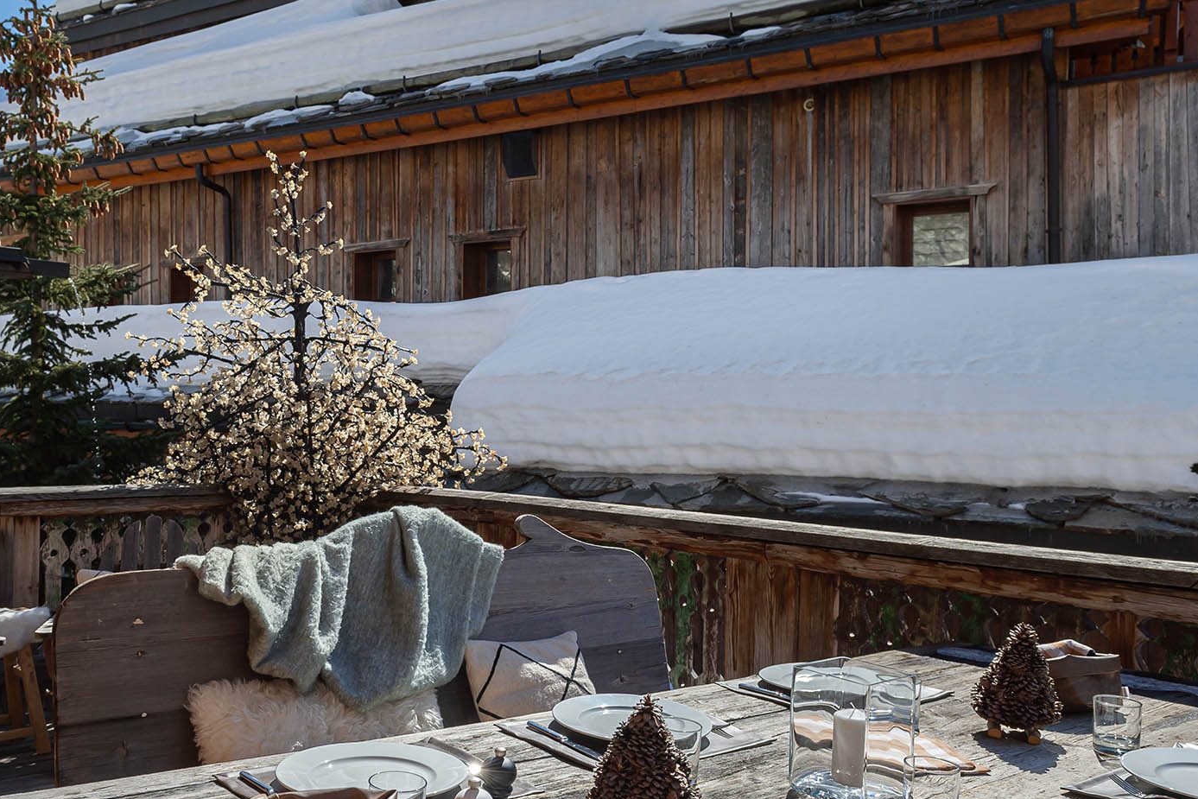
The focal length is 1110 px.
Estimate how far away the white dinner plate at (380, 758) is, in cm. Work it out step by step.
Edge pixels: (275, 768), (468, 773)
Real span ≈ 32.8 cm
Span in the image = √((468 − 275)² + (773 − 768)²) = 193 px
Distance = focal length × real span ÷ span in the image = 1110 × 32.8 ÷ 193 = 188.6 cm
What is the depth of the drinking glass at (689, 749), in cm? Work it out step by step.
Edge pixels: (662, 713), (696, 782)
Real span ≈ 12.3 cm
Span in the image = √((696 − 662)² + (782 − 713)²) = 77 px
Distance = focal length × real span ÷ span in the image = 1110 × 12.3 ÷ 77 = 177.3 cm
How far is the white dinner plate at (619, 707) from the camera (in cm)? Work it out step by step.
Edge pixels: (553, 718), (710, 718)
Real span ≈ 31.3 cm
Span in the image = 710 − 553 = 157 px
Distance = focal length × real span ÷ span in the image = 1110 × 31.3 ÷ 157 = 221.3 cm
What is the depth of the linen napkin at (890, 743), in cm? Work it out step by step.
Edge pixels: (791, 747), (987, 766)
Real span ≈ 32.4 cm
Span in the image = √((987 − 791)² + (766 − 747)²) = 197 px
Distance = focal length × real span ÷ span in the image = 1110 × 32.4 ÷ 197 = 182.6 cm
